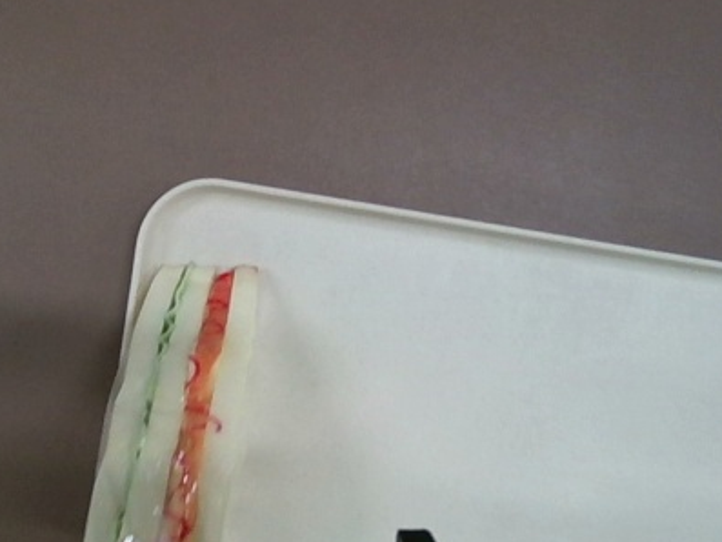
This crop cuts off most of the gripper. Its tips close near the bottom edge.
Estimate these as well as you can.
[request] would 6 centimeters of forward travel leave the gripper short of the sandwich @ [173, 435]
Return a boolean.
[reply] True
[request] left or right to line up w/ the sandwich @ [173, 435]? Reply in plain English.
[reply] Left, as far as I can tell.
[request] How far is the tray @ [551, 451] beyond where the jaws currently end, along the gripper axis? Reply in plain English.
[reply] Roughly 17.1 centimeters.
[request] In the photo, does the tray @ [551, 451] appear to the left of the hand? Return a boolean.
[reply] False
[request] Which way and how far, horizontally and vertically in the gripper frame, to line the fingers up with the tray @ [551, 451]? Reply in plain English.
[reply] Go 14.3 centimeters to the right and 4.4 centimeters down.
